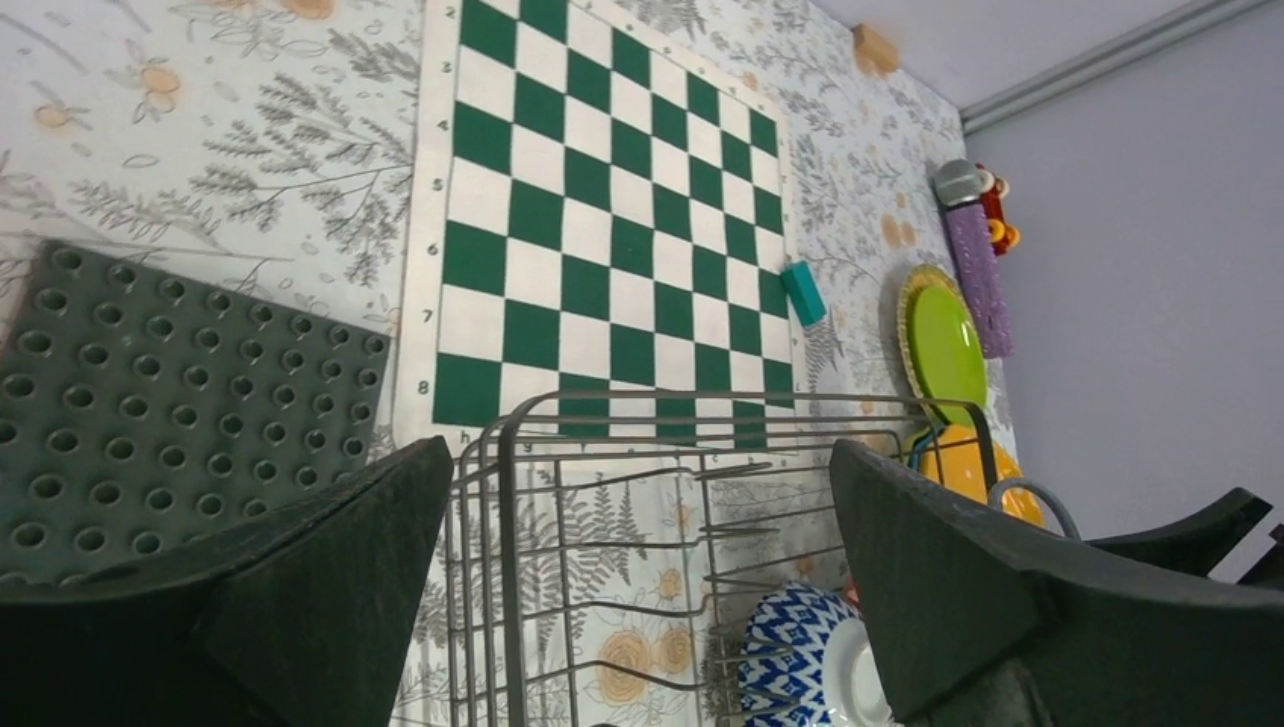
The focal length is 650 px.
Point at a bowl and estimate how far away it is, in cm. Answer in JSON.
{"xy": [809, 670], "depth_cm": 37.8}
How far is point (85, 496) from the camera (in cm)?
22.8
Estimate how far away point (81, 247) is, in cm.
23.9
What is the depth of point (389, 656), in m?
0.12
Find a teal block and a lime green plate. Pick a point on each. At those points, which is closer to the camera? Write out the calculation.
Teal block: at (800, 283), depth ≈ 53.4 cm
Lime green plate: at (947, 355), depth ≈ 68.1 cm
Depths: 53.4 < 68.1
Closer: teal block
